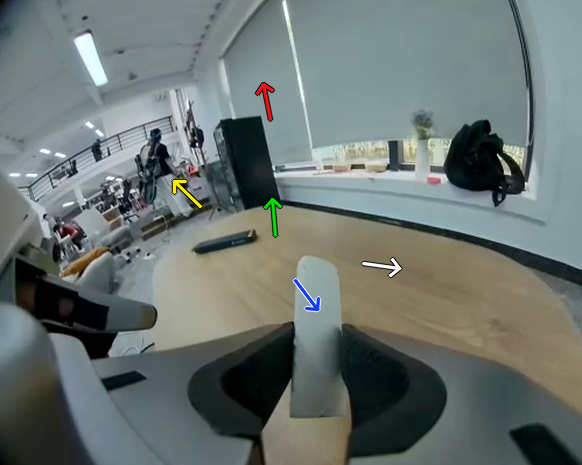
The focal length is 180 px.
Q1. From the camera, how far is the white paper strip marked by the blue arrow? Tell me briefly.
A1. Depth: 0.10 m.

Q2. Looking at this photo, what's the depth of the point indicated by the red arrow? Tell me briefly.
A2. Approximately 1.78 m.

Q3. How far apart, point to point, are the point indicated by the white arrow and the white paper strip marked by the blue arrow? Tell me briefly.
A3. I'd say 0.20 m.

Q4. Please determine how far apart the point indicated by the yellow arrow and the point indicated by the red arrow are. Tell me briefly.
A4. ~2.07 m

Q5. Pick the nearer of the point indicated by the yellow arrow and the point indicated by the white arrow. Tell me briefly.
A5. The point indicated by the white arrow is nearer the lens.

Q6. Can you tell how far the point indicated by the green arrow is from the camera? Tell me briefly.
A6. About 1.80 m from the camera.

